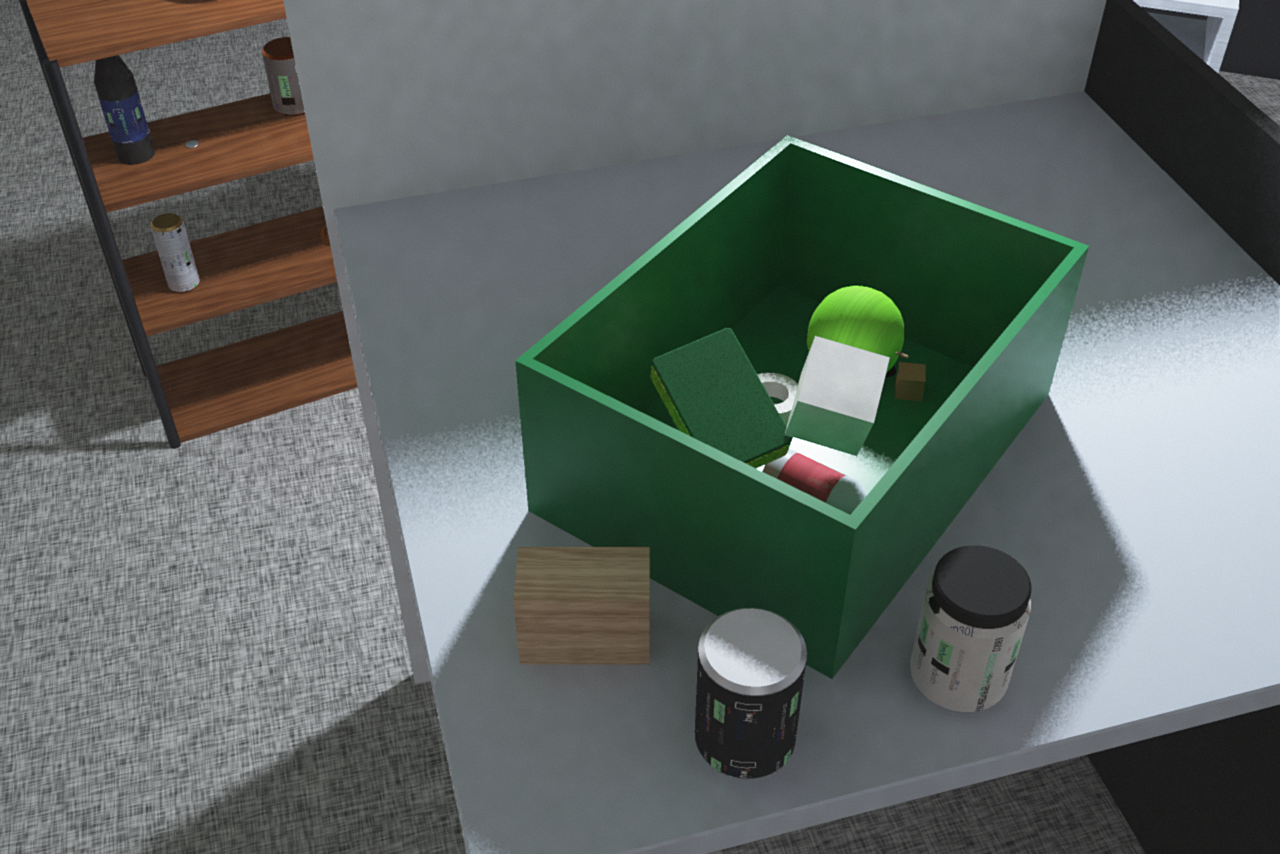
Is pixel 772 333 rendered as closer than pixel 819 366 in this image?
No

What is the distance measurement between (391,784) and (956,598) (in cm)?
123.2

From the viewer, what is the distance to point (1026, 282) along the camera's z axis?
1220 mm

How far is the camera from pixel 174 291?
7.829 feet

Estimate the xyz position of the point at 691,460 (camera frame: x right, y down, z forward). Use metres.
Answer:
(0.037, 0.024, 1.003)

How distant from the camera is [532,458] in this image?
1.131 m

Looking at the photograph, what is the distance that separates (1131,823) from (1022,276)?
1040 millimetres

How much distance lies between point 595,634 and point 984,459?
0.378 metres

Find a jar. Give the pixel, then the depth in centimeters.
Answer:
(971, 628), 96.6 centimeters

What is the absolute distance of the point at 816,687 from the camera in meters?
1.049

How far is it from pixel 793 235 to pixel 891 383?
0.590ft

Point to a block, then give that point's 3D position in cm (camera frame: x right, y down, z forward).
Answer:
(837, 396), at (14.9, -2.3, 104.1)

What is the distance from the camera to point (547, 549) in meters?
1.049

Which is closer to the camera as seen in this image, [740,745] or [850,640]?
[740,745]

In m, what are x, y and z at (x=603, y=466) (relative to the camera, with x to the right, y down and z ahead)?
(-0.028, 0.031, 1.076)

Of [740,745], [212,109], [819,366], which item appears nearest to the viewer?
[740,745]

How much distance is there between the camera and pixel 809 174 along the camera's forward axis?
129.8 centimetres

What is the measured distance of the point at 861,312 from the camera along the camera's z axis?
42.70 inches

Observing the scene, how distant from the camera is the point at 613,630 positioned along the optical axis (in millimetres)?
1036
